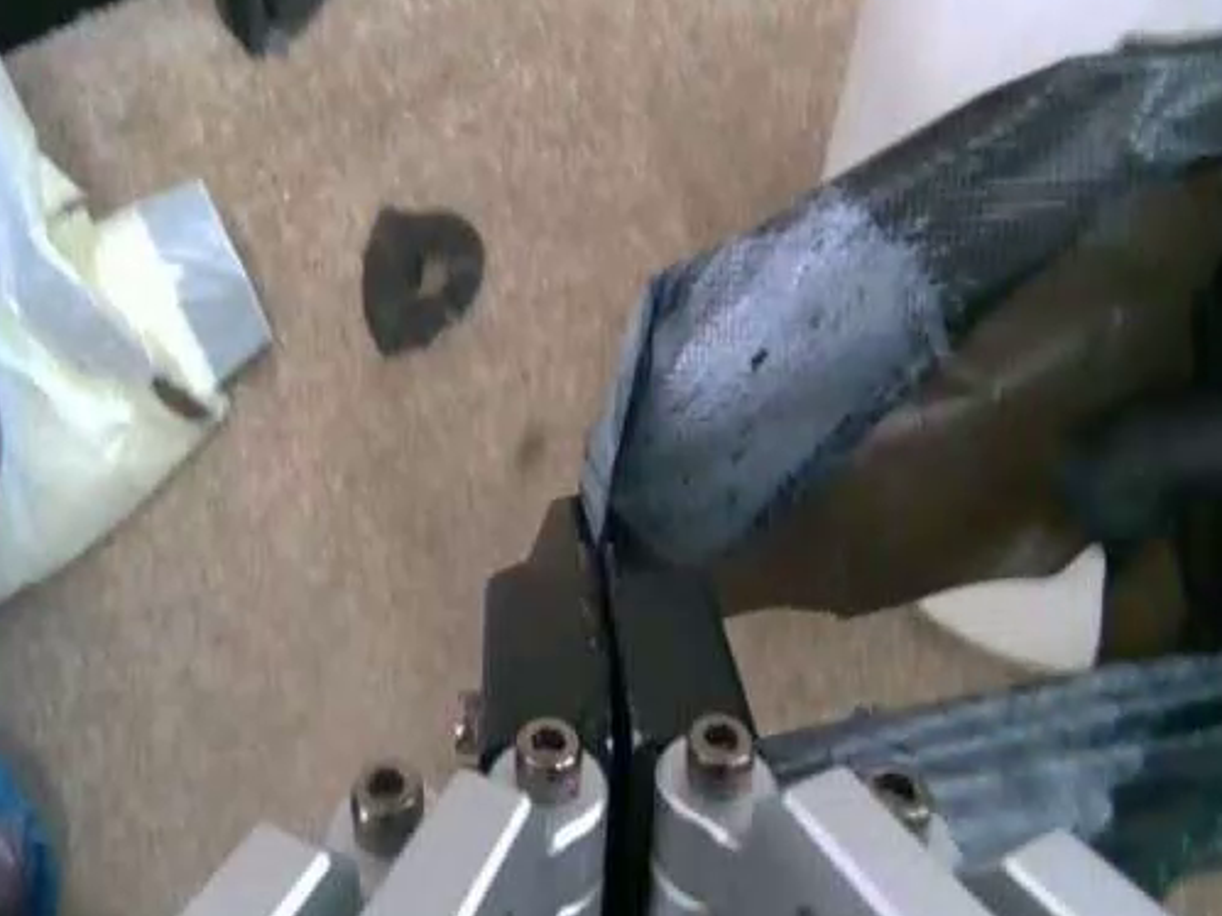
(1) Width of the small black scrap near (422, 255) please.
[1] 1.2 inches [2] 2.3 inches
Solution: 2
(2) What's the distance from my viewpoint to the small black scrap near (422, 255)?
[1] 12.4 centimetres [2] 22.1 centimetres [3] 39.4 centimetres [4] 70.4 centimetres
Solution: 3
